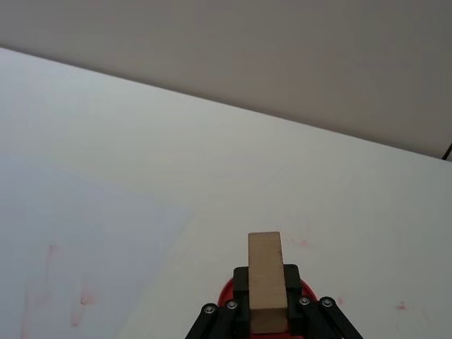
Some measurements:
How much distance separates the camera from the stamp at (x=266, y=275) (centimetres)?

about 16.1 centimetres

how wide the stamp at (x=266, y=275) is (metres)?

about 0.018 metres

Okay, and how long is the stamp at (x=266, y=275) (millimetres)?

about 51 millimetres

